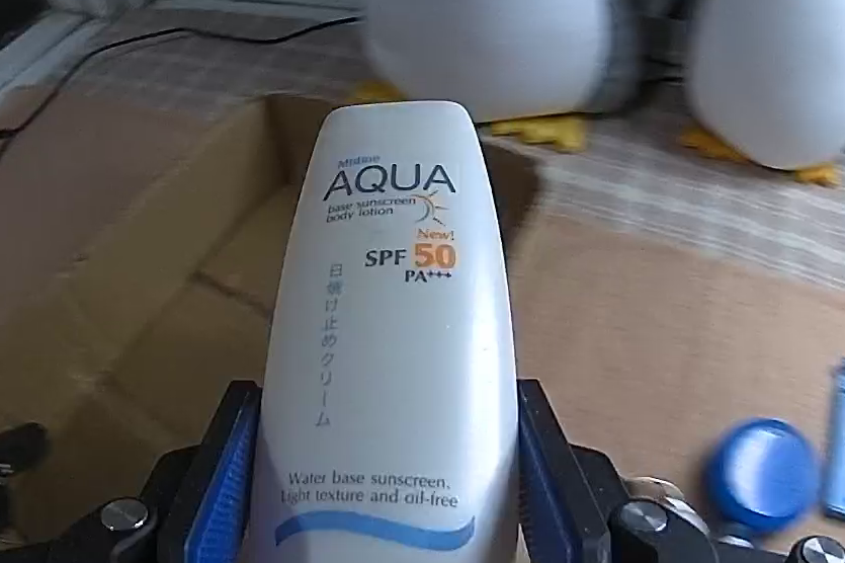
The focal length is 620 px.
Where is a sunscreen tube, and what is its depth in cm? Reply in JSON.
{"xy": [387, 484], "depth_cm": 8.9}
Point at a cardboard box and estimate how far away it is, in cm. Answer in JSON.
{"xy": [122, 355], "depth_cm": 29.0}
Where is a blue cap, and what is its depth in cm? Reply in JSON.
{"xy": [763, 470], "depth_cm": 20.1}
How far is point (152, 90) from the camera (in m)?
0.47
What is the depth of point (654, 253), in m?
0.30
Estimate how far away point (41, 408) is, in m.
0.25
